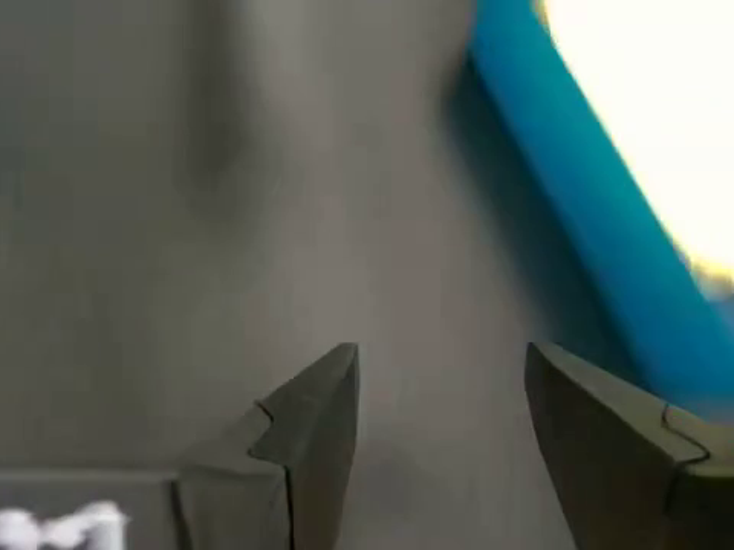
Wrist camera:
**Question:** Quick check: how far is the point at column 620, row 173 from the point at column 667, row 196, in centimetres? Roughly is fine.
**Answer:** 7

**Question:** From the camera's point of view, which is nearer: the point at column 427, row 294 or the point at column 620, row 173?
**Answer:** point at column 620, row 173

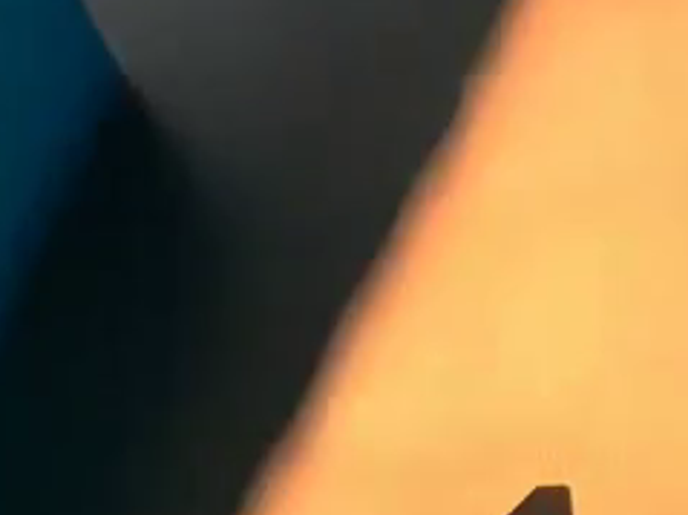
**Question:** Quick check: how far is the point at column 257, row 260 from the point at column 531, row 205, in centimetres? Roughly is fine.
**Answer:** 7

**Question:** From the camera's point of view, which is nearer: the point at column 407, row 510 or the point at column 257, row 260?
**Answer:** point at column 407, row 510

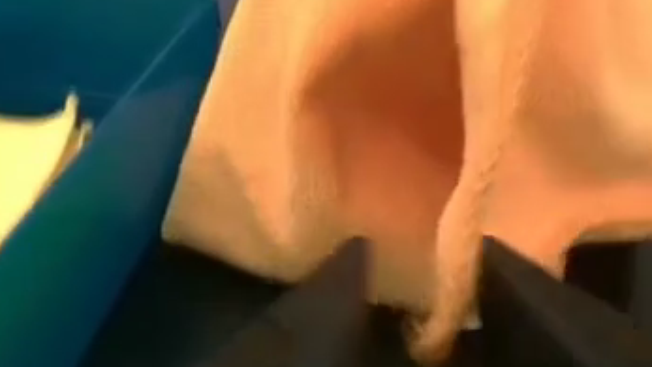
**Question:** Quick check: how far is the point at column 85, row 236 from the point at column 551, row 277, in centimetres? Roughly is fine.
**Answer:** 15

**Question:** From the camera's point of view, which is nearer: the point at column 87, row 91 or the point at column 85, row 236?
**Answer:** point at column 85, row 236

